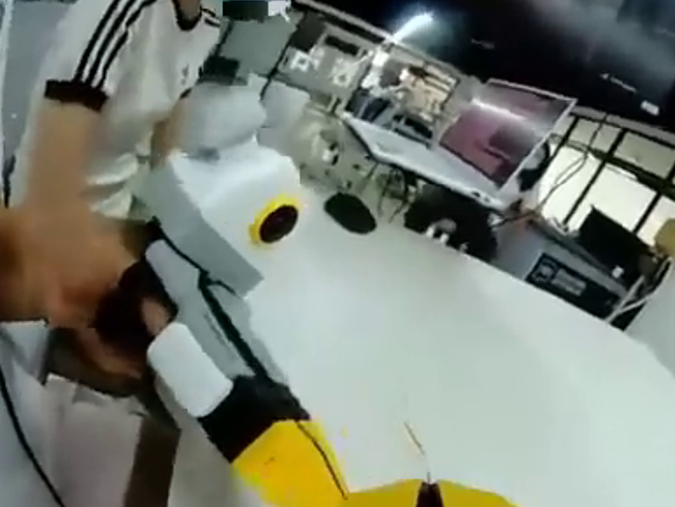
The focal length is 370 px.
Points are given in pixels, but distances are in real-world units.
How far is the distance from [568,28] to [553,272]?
1992 millimetres

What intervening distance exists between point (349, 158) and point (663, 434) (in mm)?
4189

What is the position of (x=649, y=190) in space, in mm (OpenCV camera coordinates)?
(3336, -877, 2976)

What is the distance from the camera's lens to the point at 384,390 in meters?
0.282

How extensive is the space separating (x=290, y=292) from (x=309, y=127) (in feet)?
14.412

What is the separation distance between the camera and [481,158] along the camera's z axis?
0.697 metres

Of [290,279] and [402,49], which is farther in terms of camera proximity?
[402,49]

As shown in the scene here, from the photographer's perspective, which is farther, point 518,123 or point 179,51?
point 518,123

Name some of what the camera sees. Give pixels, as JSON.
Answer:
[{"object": "person", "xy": [137, 69]}]

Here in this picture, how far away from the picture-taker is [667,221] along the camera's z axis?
1908 millimetres

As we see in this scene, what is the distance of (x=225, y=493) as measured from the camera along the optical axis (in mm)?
160

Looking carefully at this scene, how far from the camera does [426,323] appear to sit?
40.7 cm

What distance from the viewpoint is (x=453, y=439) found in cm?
25.4

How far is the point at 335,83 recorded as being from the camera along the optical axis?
5.331 m

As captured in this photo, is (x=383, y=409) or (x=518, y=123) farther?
(x=518, y=123)

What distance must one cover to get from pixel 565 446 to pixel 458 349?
0.530 feet

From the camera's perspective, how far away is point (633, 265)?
2097mm

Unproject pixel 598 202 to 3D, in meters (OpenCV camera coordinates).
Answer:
(3.068, -0.743, 3.627)
